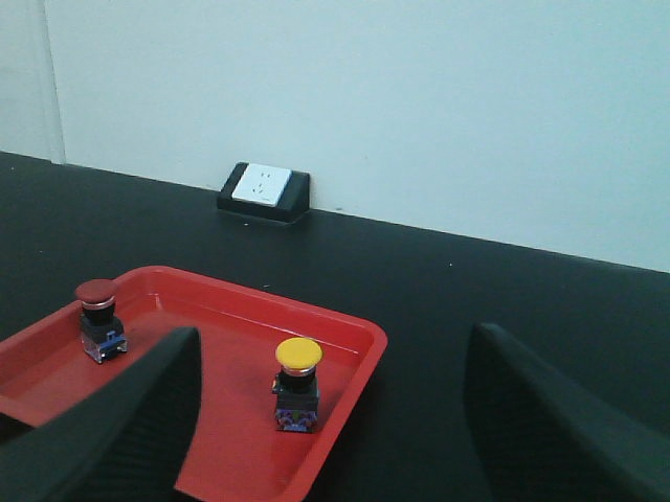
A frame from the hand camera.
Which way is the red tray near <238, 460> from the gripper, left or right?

left

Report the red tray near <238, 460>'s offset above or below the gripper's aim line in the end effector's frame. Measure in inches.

down by 9.8 inches

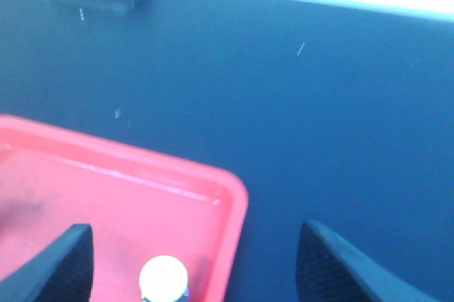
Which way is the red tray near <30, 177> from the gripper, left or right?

left

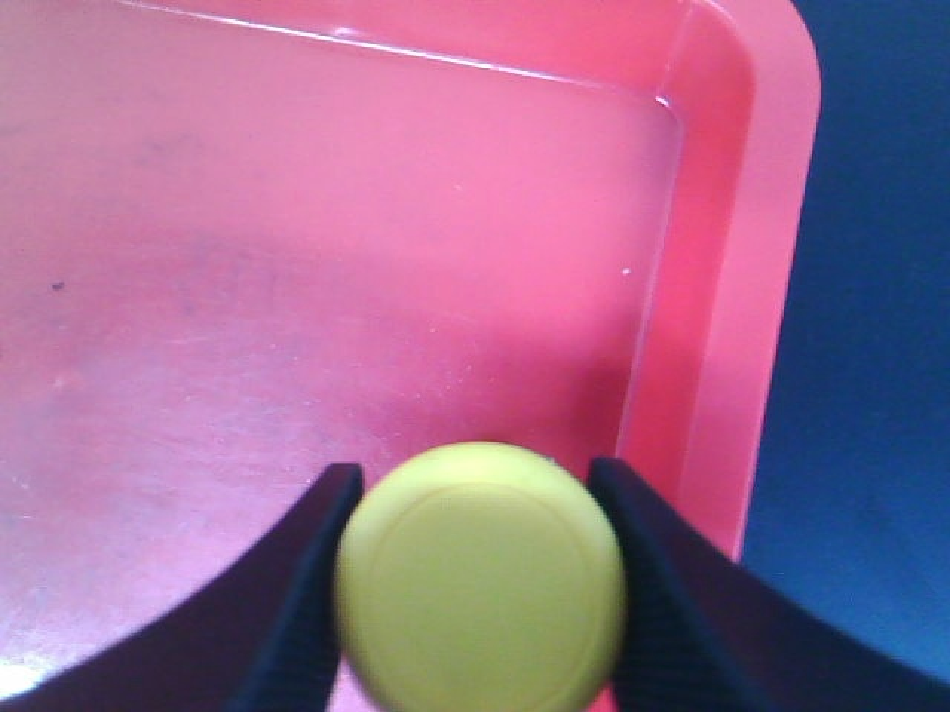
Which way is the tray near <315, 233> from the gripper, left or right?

left

